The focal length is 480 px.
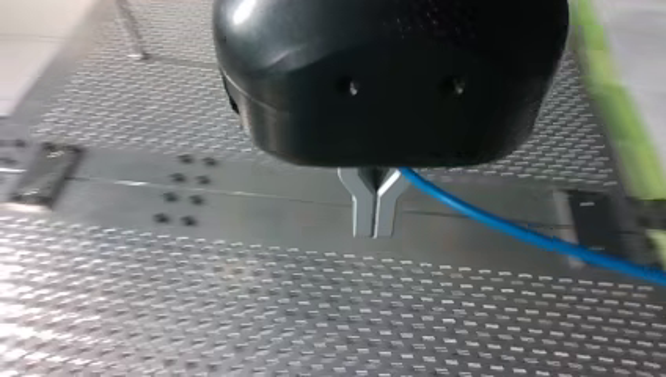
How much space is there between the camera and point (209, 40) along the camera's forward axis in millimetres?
741

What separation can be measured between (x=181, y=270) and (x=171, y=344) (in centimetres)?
7.8

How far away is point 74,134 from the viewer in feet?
2.00

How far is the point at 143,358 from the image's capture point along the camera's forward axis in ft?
1.42

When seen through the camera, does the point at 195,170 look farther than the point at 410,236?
Yes

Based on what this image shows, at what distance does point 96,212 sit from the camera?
533 millimetres

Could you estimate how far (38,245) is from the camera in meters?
0.51

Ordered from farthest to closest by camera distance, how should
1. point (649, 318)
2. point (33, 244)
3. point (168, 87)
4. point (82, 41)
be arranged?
point (82, 41) → point (168, 87) → point (33, 244) → point (649, 318)

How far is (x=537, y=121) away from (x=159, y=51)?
0.55 m

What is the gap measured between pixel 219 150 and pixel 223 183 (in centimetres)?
5.6

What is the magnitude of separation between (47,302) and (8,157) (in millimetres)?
224

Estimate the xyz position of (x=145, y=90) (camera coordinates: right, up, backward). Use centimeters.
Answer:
(-26.8, 15.7, -66.4)

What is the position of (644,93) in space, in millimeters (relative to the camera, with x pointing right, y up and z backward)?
(434, 156, -677)

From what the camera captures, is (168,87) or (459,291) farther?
(168,87)

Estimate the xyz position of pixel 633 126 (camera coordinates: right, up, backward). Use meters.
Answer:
(0.389, 0.102, -0.631)

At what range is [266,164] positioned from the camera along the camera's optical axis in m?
0.58

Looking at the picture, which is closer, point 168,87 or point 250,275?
point 250,275

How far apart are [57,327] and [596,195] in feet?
1.92

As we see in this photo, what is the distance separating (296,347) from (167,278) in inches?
5.96

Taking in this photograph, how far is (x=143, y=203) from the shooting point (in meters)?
0.54

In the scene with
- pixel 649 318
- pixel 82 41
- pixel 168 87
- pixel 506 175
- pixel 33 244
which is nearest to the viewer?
pixel 649 318

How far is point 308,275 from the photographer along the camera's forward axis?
0.49m

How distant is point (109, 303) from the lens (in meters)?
0.47
